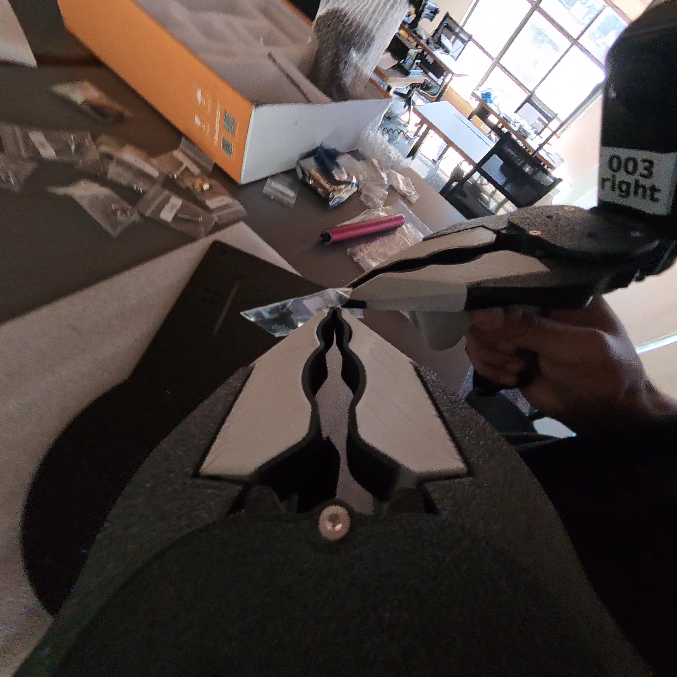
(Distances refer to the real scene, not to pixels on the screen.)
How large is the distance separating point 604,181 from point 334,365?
22.5cm

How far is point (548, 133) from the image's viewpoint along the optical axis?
411.7 centimetres

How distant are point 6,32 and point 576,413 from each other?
611mm

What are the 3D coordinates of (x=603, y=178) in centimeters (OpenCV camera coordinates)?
(14.6, -8.8, 15.7)

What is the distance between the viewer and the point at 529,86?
14.533 feet

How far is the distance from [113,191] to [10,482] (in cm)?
24.6

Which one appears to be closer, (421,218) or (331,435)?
(331,435)

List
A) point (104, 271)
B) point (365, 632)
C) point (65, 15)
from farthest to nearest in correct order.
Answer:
point (65, 15), point (104, 271), point (365, 632)

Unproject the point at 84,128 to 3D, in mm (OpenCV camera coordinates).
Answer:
(-256, -212, 287)

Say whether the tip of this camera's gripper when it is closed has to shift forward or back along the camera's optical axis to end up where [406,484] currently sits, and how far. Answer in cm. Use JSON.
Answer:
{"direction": "back", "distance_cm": 8.8}

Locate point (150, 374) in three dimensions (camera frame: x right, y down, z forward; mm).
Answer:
(-135, 26, 204)

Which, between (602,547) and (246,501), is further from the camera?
(602,547)

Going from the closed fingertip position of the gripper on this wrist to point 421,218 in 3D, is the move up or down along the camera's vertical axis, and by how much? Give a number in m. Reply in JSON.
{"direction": "up", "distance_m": 0.201}

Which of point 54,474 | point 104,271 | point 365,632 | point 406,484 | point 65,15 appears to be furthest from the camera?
point 65,15

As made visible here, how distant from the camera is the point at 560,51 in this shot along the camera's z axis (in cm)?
408.4

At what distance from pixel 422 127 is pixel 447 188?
237.7 centimetres

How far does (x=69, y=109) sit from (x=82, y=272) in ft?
0.681

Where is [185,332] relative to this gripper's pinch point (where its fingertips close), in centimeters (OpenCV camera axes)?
(-12.3, 0.9, 7.7)

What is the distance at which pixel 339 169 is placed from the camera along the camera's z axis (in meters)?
0.419

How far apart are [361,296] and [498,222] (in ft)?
0.348

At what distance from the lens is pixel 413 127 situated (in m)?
3.838

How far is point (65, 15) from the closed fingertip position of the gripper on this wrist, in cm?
51.0

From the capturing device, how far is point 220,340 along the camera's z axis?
0.783ft

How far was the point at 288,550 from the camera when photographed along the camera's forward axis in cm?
4.8

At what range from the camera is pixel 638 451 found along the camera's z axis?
17.7 cm

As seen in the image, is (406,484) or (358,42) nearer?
(406,484)

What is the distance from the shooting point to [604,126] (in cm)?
14.2
